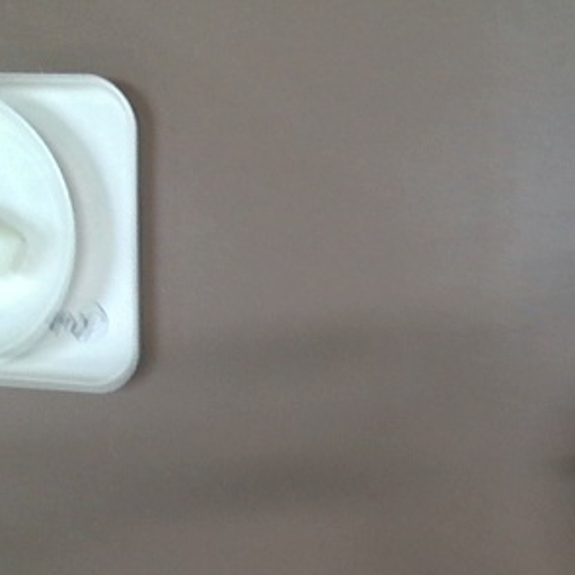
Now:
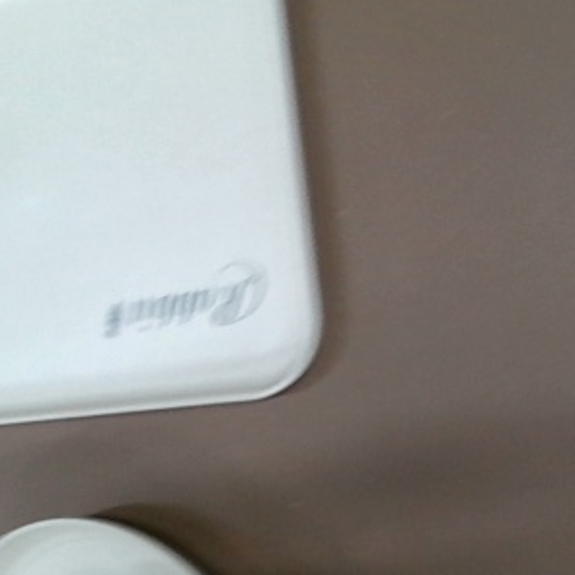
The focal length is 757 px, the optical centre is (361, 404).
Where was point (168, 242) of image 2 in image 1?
[50, 284]
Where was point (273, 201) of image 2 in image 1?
[120, 275]
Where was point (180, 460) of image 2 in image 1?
[43, 418]
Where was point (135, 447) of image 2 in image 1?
[14, 405]
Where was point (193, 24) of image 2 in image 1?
[81, 154]
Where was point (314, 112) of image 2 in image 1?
[151, 227]
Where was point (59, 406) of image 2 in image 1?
out of view
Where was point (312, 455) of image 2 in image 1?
[128, 427]
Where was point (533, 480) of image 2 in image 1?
[251, 459]
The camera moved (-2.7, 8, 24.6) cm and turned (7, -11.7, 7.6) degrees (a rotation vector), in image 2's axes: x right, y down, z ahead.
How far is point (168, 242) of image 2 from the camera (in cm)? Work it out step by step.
Match in image 1: (50, 284)
Lens distortion: small
Corrected for the turn = (50, 284) rotated by (-7, 11.7, -7.6) degrees = (214, 411)
Parallax in y = 411 - 242 = 169 px
Pixels from centre = 411 - 404 = 7 px
Depth = (focal length * move down - pixels from centre * move ahead) / parallax = (757 * 8 - 7 * 24.6) / 169 = (6056 - 172.2) / 169 = 5883.8 / 169 = 34.8 cm
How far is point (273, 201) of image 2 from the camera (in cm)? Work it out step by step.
Match in image 1: (120, 275)
Lens distortion: small
Corrected for the turn = (120, 275) rotated by (-7, 11.7, -7.6) degrees = (275, 393)
Parallax in y = 393 - 201 = 192 px
Pixels from centre = 393 - 404 = -11 px
Depth = (focal length * move down - pixels from centre * move ahead) / parallax = (757 * 8 - (-11) * 24.6) / 192 = (6056 - (-270.6)) / 192 = 6326.6 / 192 = 33.0 cm
